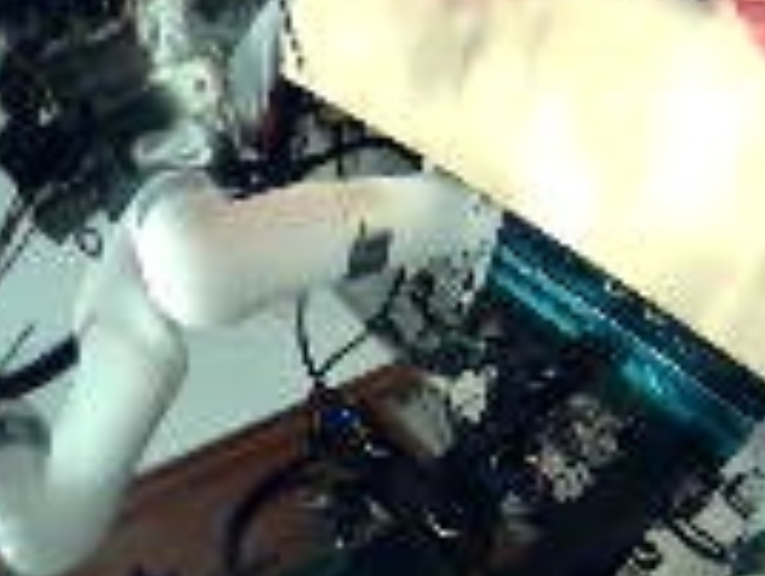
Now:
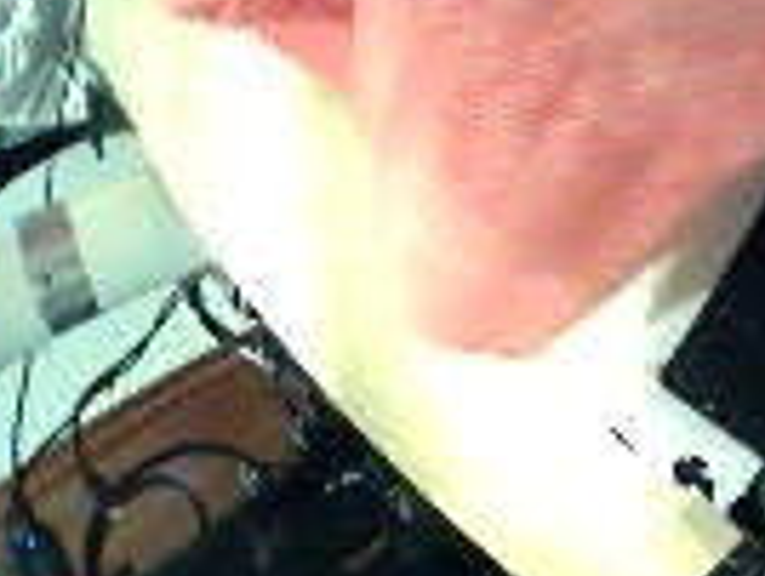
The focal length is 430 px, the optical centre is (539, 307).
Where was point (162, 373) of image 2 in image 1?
[263, 415]
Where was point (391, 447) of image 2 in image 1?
[689, 309]
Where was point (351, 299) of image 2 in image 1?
[692, 207]
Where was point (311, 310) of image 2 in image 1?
[647, 226]
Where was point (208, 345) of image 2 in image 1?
[309, 392]
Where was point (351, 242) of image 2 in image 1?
[702, 174]
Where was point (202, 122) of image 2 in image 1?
[553, 124]
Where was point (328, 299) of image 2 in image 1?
[669, 213]
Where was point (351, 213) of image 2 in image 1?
[706, 159]
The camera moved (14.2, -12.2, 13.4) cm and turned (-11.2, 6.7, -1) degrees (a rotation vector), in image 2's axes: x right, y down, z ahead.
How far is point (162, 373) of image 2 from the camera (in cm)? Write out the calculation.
Match in image 1: (263, 415)
Lens distortion: too large to triangulate
Depth by eye ~ 123.6 cm
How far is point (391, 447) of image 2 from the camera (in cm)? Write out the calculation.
Match in image 1: (689, 309)
Lens distortion: too large to triangulate
Depth by eye ~ 18.3 cm
